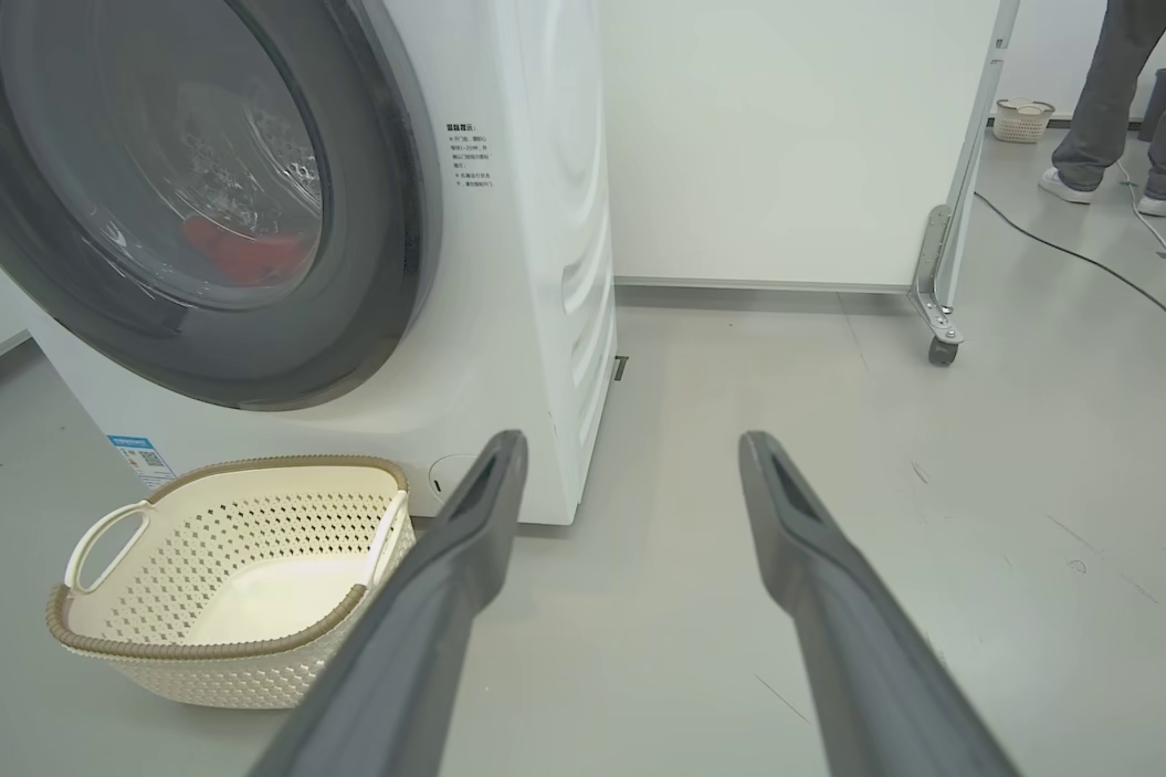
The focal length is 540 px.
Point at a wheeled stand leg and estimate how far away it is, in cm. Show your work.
Location: (947, 338)
Endpoints: (927, 225), (941, 365)
Apparent span = sqrt((941 - 927)^2 + (365 - 225)^2) = 141 px
True span: about 25.3 cm
Distance = focal length * true span / apparent span = 540 * 25.3 / 141 = 96.9 cm
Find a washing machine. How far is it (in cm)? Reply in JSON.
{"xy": [274, 186], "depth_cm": 50.1}
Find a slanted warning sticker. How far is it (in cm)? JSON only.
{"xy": [147, 462], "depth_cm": 66.7}
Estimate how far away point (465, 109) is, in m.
0.385
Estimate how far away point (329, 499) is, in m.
0.614
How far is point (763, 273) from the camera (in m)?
1.028
